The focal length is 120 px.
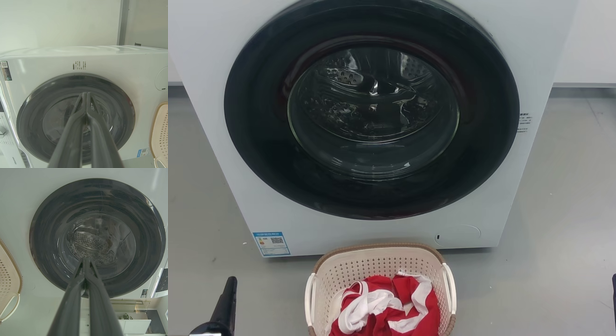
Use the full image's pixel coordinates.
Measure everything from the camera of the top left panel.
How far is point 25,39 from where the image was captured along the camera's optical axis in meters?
0.97

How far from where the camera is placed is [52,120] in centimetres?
51.5

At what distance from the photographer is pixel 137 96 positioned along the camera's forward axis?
0.48 m

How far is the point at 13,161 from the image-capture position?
1.928 feet

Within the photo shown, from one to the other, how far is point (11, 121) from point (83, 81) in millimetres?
371

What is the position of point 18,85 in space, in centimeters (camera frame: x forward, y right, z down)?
(43.1, -23.8, 0.7)

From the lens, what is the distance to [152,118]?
0.53 m

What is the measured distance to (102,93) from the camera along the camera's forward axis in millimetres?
455

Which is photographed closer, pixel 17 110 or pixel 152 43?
pixel 17 110

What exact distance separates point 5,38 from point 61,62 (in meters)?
0.81

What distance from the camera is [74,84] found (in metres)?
0.43

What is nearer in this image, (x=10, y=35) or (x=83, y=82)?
(x=83, y=82)

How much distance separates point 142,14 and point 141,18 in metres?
0.02

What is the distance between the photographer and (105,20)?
963 mm

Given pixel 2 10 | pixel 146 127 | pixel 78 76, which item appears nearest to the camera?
pixel 78 76

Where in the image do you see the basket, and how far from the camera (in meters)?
(161,130), 0.477 meters

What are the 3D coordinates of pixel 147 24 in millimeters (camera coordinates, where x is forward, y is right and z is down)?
(723, 406, -381)

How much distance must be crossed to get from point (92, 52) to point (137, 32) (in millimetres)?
600
